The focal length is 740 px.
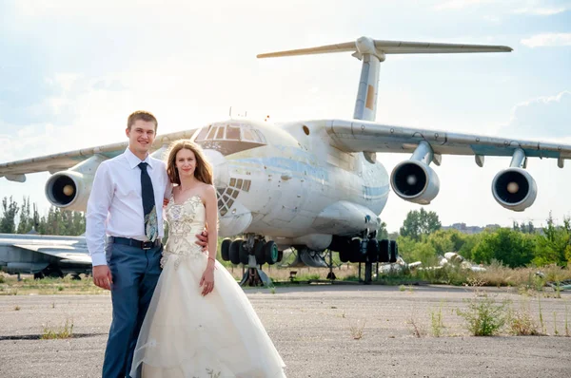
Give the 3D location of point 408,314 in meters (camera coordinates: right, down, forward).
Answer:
(1.56, 1.59, 9.38)

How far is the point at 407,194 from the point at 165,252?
12580mm

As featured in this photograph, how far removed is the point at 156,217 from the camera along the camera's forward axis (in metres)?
4.47

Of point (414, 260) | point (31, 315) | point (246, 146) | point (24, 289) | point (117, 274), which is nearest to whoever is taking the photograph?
point (117, 274)

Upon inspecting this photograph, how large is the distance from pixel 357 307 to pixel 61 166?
1201cm

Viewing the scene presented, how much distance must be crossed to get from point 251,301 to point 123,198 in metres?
7.38

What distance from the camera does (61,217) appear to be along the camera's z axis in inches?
2248

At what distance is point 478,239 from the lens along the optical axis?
7050 centimetres

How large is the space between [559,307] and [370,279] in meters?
9.58

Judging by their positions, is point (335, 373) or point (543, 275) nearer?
point (335, 373)

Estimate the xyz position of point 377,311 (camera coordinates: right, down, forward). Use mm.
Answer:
(1225, 1632, 9914)

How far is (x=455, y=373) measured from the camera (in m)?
4.95

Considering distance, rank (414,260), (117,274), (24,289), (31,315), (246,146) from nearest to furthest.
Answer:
1. (117,274)
2. (31,315)
3. (246,146)
4. (24,289)
5. (414,260)

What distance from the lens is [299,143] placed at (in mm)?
17188

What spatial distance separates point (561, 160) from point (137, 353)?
15030 mm

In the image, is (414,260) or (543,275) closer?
(543,275)

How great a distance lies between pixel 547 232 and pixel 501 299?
59.6 ft

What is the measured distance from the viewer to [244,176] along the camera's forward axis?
14.5 meters

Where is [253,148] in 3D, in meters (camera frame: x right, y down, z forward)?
(-0.65, -0.83, 15.18)

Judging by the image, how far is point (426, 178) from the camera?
1634 cm

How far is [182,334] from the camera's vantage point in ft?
14.1

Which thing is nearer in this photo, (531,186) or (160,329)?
(160,329)

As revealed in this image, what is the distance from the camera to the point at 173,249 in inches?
181
